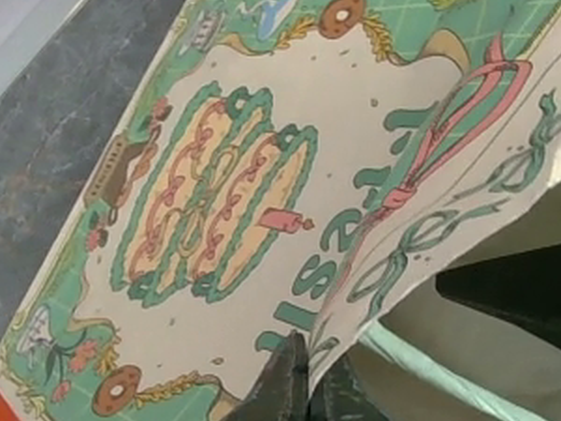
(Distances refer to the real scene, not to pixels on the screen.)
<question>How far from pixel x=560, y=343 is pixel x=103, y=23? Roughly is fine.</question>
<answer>Around 336 mm, point to point.</answer>
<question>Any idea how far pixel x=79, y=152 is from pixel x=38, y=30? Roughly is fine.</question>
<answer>Around 86 mm, point to point.</answer>
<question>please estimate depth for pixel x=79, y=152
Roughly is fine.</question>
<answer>Estimated at 440 mm.</answer>
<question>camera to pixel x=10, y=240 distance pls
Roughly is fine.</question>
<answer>430 mm or so.</answer>
